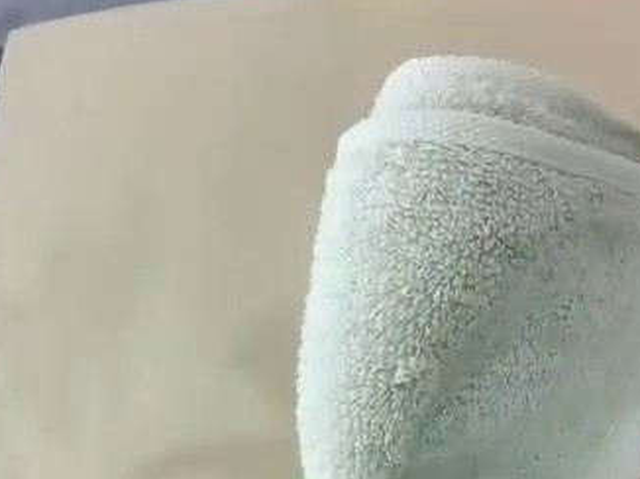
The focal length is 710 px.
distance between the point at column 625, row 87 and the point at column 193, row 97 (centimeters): 33.3
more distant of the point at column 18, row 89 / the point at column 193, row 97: point at column 18, row 89
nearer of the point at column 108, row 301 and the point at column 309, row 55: point at column 309, row 55
